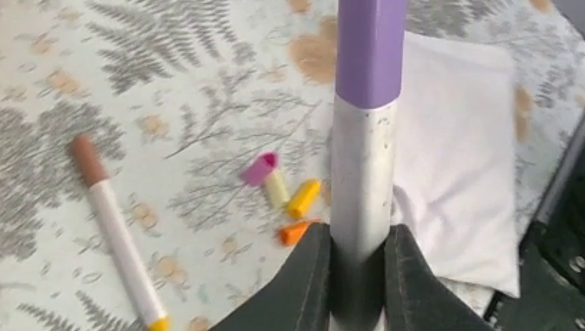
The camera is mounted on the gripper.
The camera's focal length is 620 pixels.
(1) How far does pixel (478,222) sit from the purple cap at (372,20)? Roughly is fine. Tell me briefly.
Solution: Around 394mm, point to point.
(2) Let me check the distance from pixel (284,254) to pixel (237,219). Roughly is fine. Answer in a sentence.
Solution: It's about 39mm.
(3) What's farther from the viewpoint: pixel (237,219) or the purple cap at (372,20)? Answer in a sentence.
Solution: Pixel (237,219) is deeper.
(4) How far away from the viewer does pixel (230,304) sit? Roughly is fine. Tell me briefly.
Solution: Roughly 383mm.
